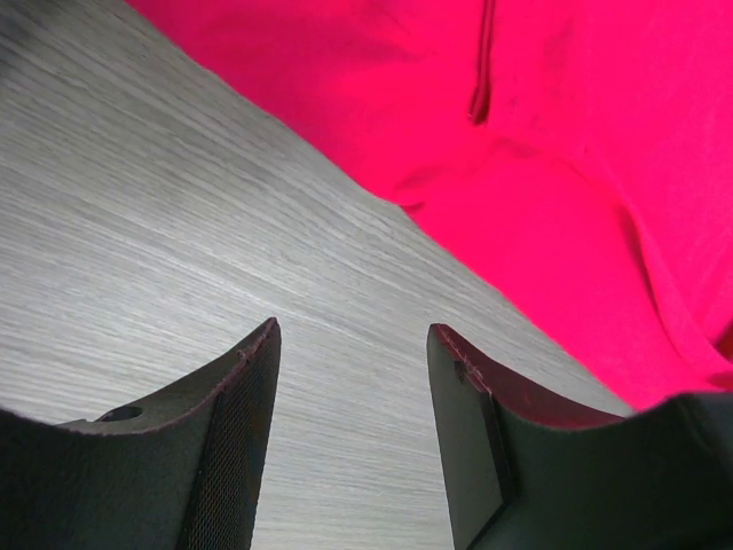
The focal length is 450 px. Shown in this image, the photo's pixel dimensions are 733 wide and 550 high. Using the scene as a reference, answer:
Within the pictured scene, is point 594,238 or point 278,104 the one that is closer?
point 278,104

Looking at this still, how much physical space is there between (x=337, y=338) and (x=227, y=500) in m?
0.164

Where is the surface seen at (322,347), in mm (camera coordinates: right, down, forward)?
(-25, 39, 250)

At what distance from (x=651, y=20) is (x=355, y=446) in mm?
304

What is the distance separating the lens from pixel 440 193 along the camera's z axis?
8.98 inches

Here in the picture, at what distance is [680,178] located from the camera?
1.028 feet

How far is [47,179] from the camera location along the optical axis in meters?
0.162

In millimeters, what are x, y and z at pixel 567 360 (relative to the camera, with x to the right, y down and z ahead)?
(160, 66, 359)

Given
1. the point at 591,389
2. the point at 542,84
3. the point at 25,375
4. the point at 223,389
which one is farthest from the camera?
the point at 591,389

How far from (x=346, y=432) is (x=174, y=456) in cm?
23.8

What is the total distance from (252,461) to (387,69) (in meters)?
0.161

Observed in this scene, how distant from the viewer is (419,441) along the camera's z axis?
325mm

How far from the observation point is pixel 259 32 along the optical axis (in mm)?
161

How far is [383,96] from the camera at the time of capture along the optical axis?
7.72 inches

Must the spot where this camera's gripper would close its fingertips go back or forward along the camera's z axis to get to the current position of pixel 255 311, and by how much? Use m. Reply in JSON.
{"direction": "forward", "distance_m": 0.073}

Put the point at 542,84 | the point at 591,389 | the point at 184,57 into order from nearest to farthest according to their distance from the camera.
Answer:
the point at 184,57, the point at 542,84, the point at 591,389

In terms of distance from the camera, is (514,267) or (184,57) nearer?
(184,57)

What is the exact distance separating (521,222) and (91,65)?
0.221 metres

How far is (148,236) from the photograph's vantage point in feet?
0.608

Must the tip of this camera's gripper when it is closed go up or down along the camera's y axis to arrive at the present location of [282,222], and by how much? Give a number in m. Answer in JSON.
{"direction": "up", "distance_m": 0.043}

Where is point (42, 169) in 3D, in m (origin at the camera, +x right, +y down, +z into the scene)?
(-0.117, -0.039, 0.160)

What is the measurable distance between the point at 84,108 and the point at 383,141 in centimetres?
11.8

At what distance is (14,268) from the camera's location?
17.0 centimetres

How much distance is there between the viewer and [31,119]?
0.500 ft

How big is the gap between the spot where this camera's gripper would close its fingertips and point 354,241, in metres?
0.087

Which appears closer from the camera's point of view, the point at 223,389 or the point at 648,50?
the point at 223,389

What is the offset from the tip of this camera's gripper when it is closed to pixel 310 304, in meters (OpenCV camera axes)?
(-0.026, -0.004, 0.085)
